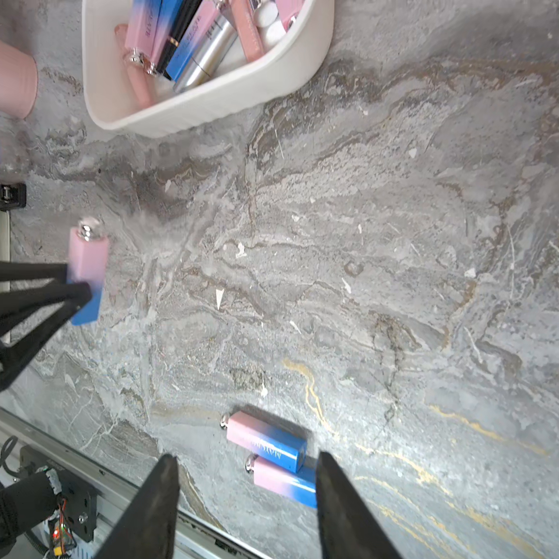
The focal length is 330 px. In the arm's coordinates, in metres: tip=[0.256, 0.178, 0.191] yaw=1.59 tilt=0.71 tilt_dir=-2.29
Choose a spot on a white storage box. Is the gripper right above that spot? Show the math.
White storage box: at (281, 71)
Where the gripper would land: (379, 357)
Gap right in the picture ~ -0.056 m
Gap up in the picture ~ 0.193 m
Picture right, in the arm's axes = (cos(yaw), sin(yaw)) = (cos(1.59), sin(1.59)) = (-0.019, 1.000)
Picture up, in the arm's axes = (-sin(yaw), cos(yaw)) = (-1.000, -0.019)
Move = gap right * picture right + gap up * picture up = -0.056 * (-0.019, 1.000) + 0.193 * (-1.000, -0.019) = (-0.192, -0.060) m
Goal = tip + move = (0.256, 0.178) + (-0.192, -0.060) = (0.064, 0.118) m
Distance to move = sqrt((-0.192)**2 + (-0.060)**2) = 0.201 m
Lined up (within 0.02 m)? 0.201 >= 0.02, so no
